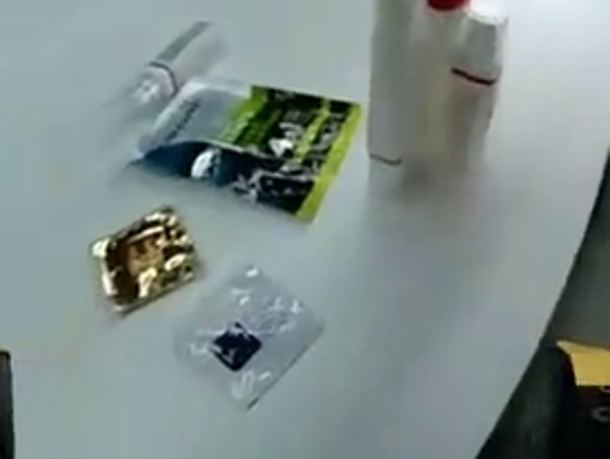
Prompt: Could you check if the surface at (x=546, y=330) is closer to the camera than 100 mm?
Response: No

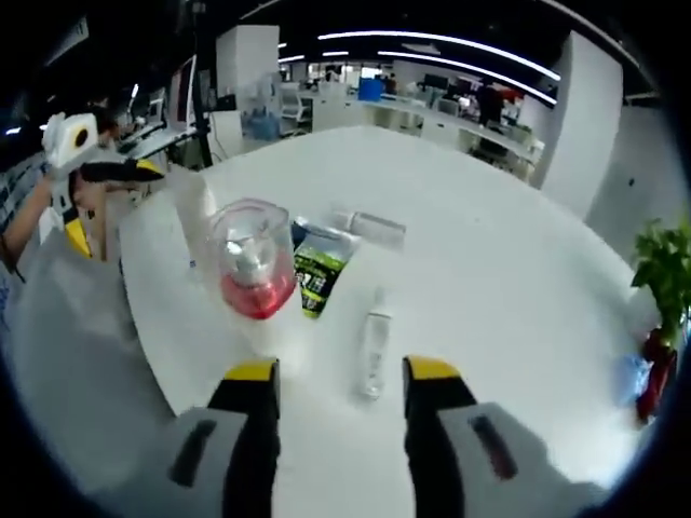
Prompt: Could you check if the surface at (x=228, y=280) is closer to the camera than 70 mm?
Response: No

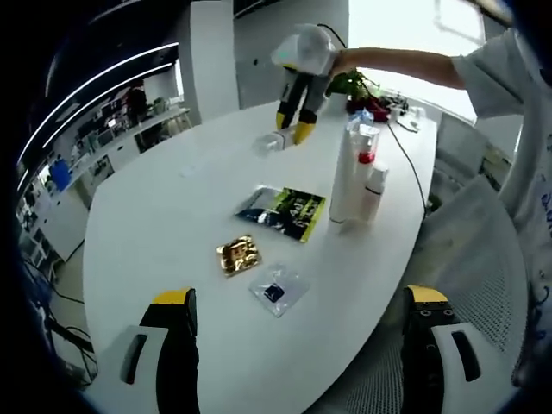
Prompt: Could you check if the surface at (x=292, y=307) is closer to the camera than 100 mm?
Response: No

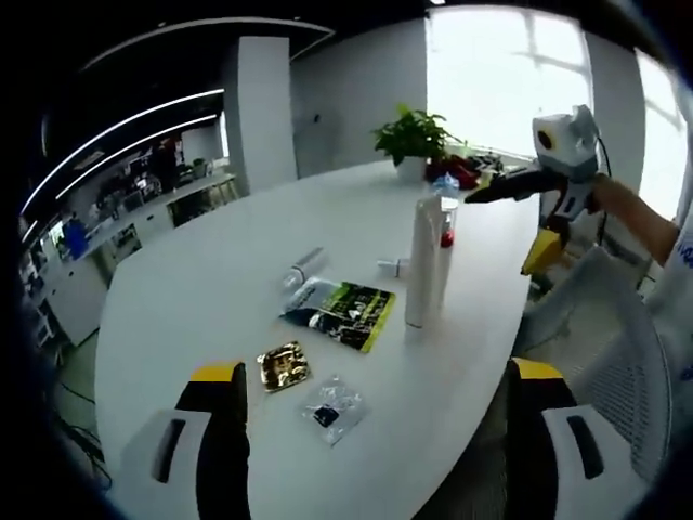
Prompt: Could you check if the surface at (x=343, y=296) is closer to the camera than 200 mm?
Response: No

